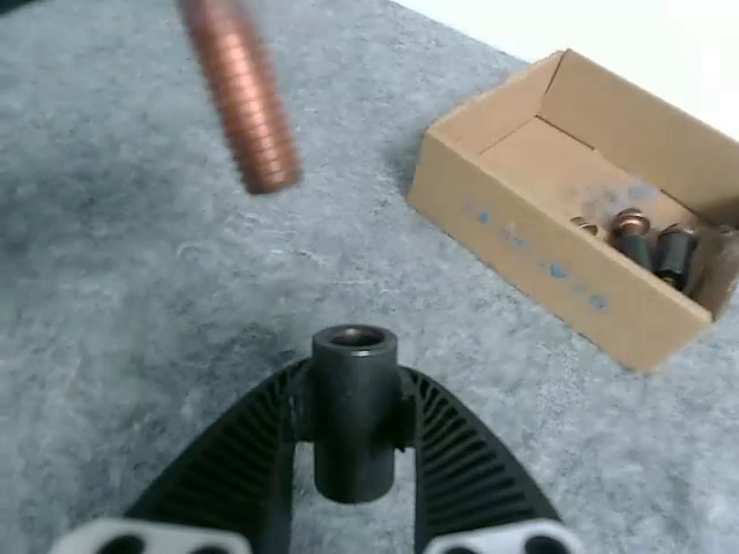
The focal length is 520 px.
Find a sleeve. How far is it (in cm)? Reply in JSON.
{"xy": [352, 409], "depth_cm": 11.2}
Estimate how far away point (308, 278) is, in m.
0.248
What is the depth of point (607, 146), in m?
0.353
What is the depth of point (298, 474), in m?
0.190
